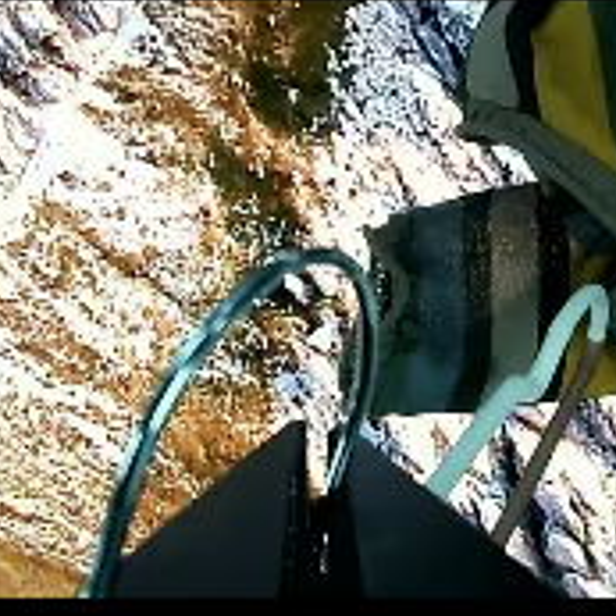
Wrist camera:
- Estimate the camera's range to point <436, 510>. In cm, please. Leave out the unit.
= 12.6
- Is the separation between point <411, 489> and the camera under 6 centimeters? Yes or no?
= no
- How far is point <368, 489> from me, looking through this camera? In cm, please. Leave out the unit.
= 14.0
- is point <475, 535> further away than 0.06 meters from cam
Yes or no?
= yes
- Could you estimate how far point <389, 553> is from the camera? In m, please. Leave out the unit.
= 0.126
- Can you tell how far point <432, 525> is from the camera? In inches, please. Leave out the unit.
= 4.8
